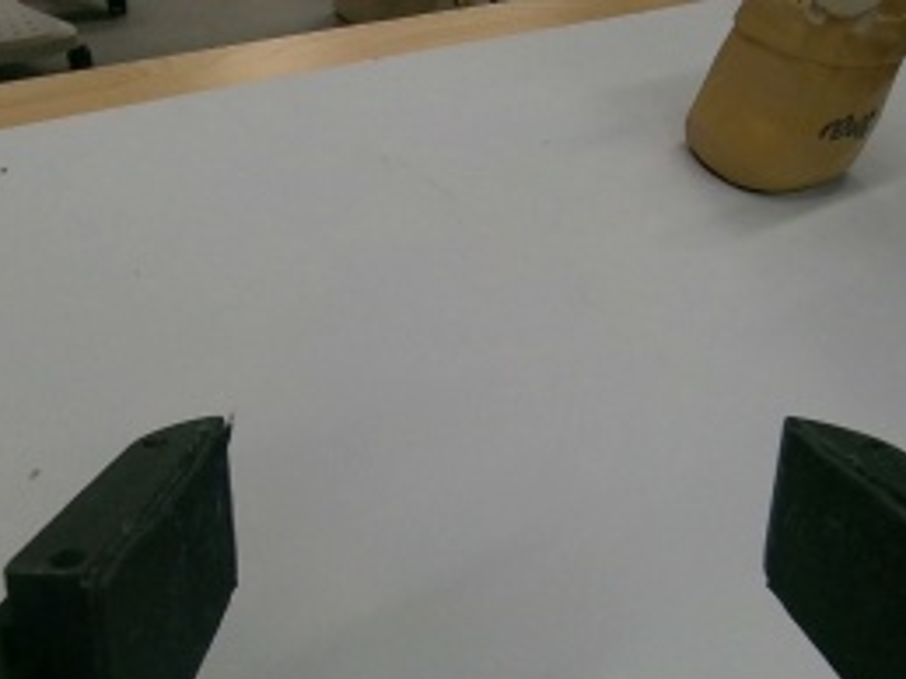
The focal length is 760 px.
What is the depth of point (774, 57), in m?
0.317
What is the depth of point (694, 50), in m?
0.463
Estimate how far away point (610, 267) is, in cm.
30.5
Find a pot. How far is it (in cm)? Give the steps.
Location: (802, 92)
Endpoints: (726, 40), (879, 117)
Apparent size = √((879 − 726)² + (117 − 40)²) = 171 px
Physical size ≈ 7.6 cm
Distance = focal length × physical size ÷ apparent size = 760 × 7.6 ÷ 171 = 33.8 cm
